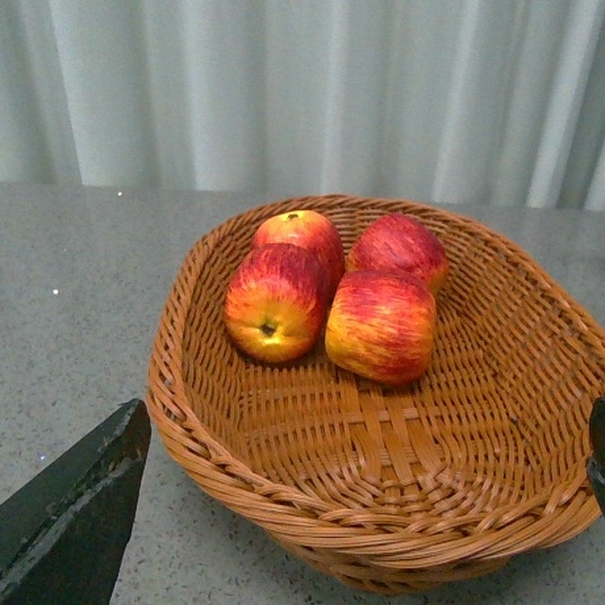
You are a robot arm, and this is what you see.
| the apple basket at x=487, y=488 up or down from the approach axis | down |
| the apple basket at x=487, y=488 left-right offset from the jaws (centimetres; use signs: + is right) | +8 |
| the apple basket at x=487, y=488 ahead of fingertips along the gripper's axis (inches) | 4 |
